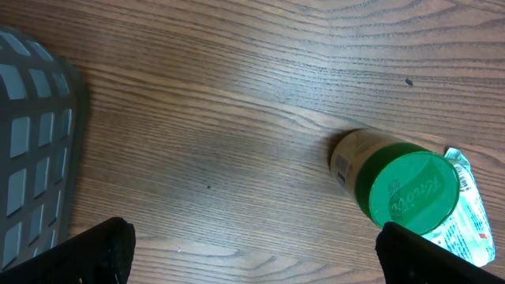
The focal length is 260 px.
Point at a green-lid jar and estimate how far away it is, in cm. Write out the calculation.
Location: (398, 178)
Endpoints: (377, 224), (407, 142)
Span in pixels = √((407 − 377)² + (224 − 142)²) = 87 px
Real span ≈ 6.3 cm
Depth = focal length × real span ÷ span in pixels = 260 × 6.3 ÷ 87 = 18.8 cm
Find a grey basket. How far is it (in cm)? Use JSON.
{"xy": [37, 85], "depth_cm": 15.4}
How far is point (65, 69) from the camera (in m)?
0.197
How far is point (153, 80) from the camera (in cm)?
23.3
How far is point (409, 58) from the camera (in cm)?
23.8
